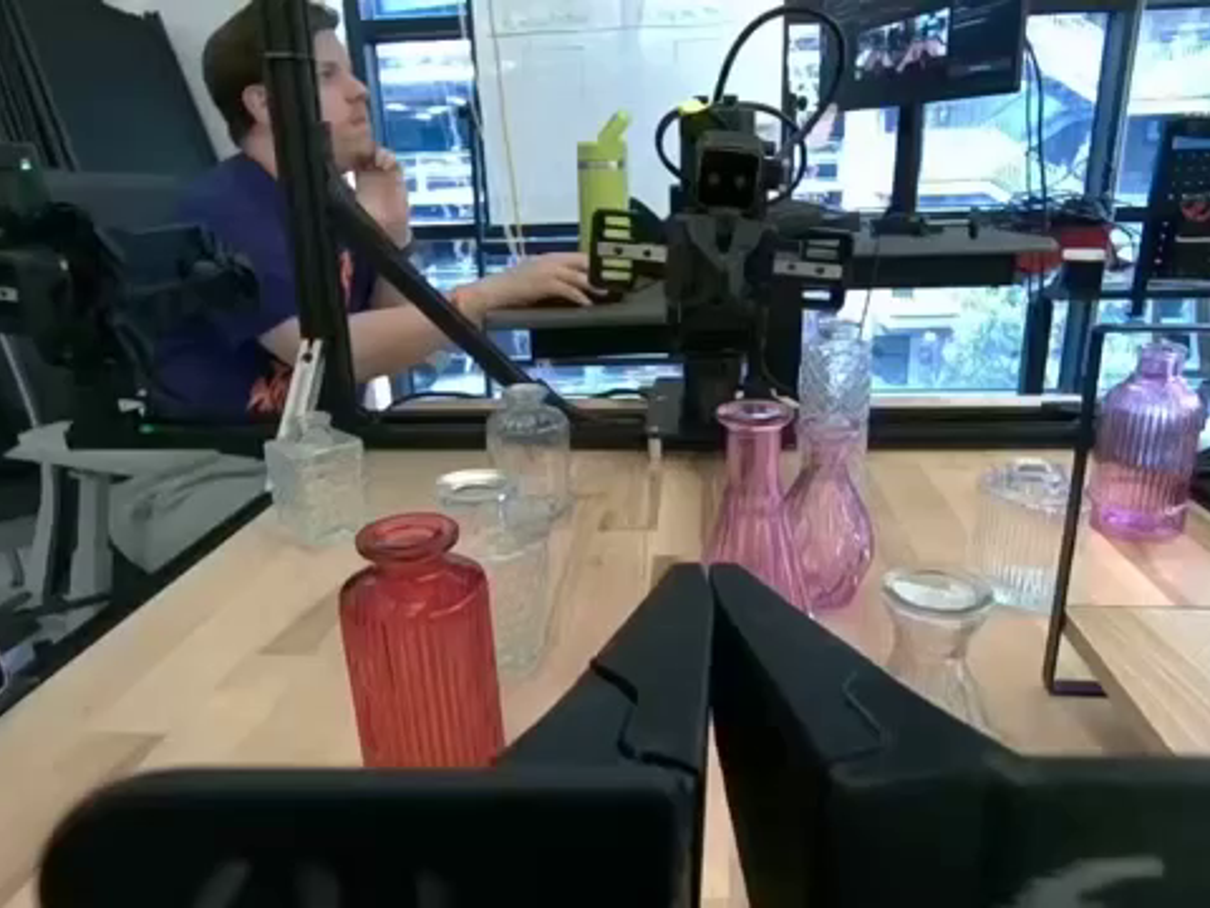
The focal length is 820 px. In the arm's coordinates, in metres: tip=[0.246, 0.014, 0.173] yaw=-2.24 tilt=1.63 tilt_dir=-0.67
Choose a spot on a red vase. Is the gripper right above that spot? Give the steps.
Red vase: pixel (412, 604)
Where the gripper would land: below the image
Gap right in the image: about -0.088 m
Gap up in the image: about 0.147 m
Image right, in the arm's axes = (cos(yaw), sin(yaw)) = (cos(-2.24), sin(-2.24)) = (-0.620, -0.784)
Image up, in the arm's axes = (-sin(yaw), cos(yaw)) = (0.784, -0.620)
Move = gap right * image right + gap up * image up = -0.088 * (-0.620, -0.784) + 0.147 * (0.784, -0.620) = (0.170, -0.022) m
Goal = tip + move = (0.246, 0.014) + (0.170, -0.022) = (0.416, -0.008) m
Length of the move = sqrt(0.170^2 + (-0.022)^2) = 0.171 m
Lined up (within 0.02 m)? 0.171 >= 0.02, so no
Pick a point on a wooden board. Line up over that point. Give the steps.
Wooden board: pixel (210, 684)
Where the gripper would land: below the image
Gap right in the image: about -0.239 m
Gap up in the image: about 0.272 m
Image right, in the arm's axes = (cos(yaw), sin(yaw)) = (cos(-2.24), sin(-2.24)) = (-0.620, -0.784)
Image up, in the arm's axes = (-sin(yaw), cos(yaw)) = (0.784, -0.620)
Move = gap right * image right + gap up * image up = -0.239 * (-0.620, -0.784) + 0.272 * (0.784, -0.620) = (0.361, 0.019) m
Goal = tip + move = (0.246, 0.014) + (0.361, 0.019) = (0.607, 0.033) m
Length of the move = sqrt(0.361^2 + 0.019^2) = 0.361 m
Lined up before moving (within 0.02 m)? 0.361 >= 0.02, so no
